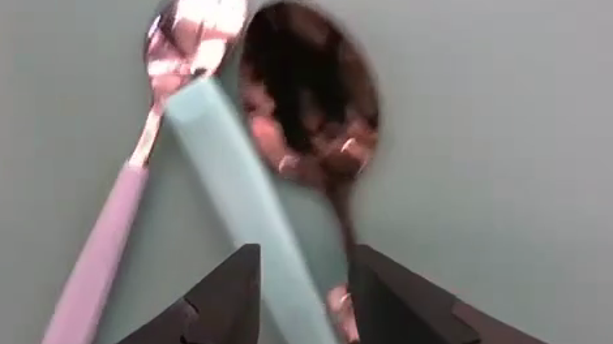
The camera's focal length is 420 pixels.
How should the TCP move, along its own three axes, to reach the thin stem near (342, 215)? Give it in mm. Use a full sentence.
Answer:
The end effector reaches the thin stem near (342, 215) with its fingertips after moving 13 millimeters to the right, 3 millimeters up and 22 millimeters forward.
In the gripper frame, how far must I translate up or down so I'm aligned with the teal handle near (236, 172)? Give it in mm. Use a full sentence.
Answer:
The end-effector-frame vertical offset from the gripper line to the teal handle near (236, 172) comes out to 16 millimeters up.
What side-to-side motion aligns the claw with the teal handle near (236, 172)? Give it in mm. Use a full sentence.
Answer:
Compared with the fingertips, the teal handle near (236, 172) sits off to the side by 20 millimeters to the left.
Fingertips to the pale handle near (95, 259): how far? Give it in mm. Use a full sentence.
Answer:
The gap from the gripper tips to the pale handle near (95, 259) is around 77 millimeters.
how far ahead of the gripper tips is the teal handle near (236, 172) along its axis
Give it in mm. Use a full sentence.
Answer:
Measured along the approach axis, the fingertips are short of the teal handle near (236, 172) by 27 millimeters.
